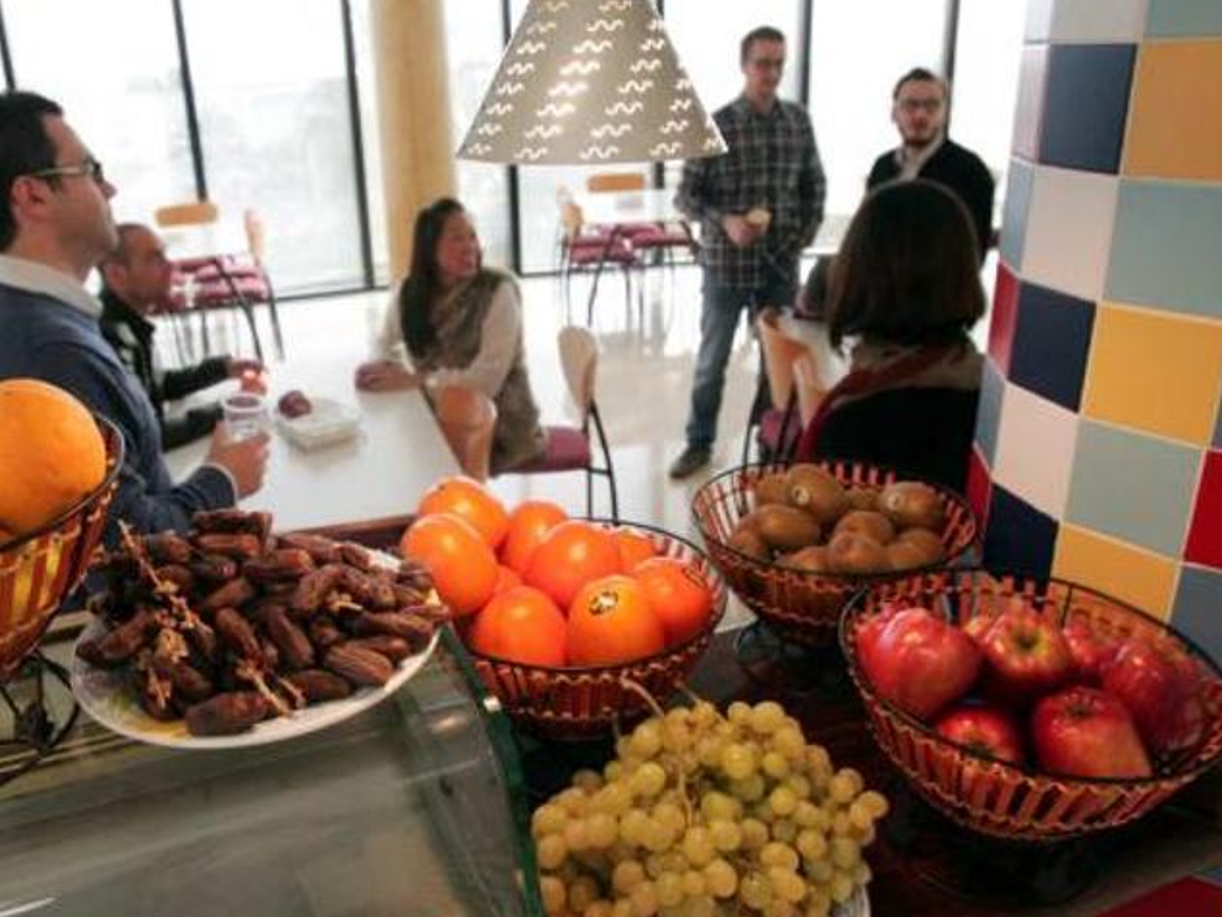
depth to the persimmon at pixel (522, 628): 90.3 cm
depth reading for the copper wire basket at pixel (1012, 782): 75.7 cm
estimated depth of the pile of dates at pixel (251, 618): 72.2 cm
